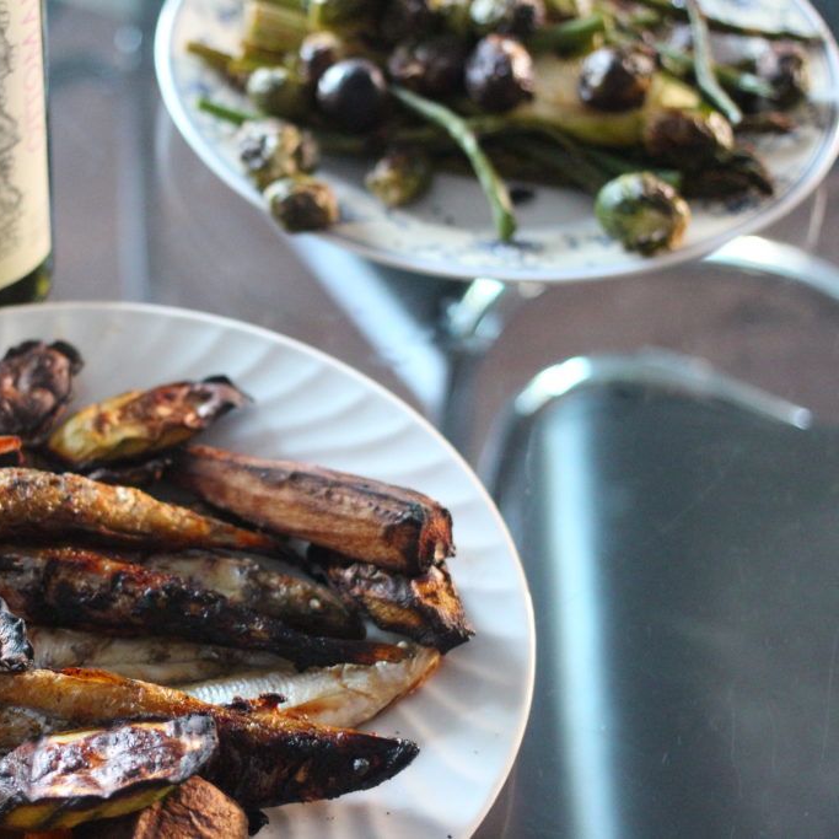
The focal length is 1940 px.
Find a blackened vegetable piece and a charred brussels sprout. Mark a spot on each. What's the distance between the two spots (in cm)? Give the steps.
Blackened vegetable piece: at (144, 421), depth ~ 53.0 cm
Charred brussels sprout: at (641, 213), depth ~ 60.5 cm
Offset in the image plane ~ 16.6 cm
Depth offset = 60.5 - 53.0 = 7.5 cm
Straight-line distance = sqrt(offset in the image plane**2 + depth offset**2) = sqrt(16.6**2 + 7.5**2) = 18.2 cm
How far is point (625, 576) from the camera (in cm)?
54.8
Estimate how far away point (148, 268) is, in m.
0.64
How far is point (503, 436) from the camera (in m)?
0.58
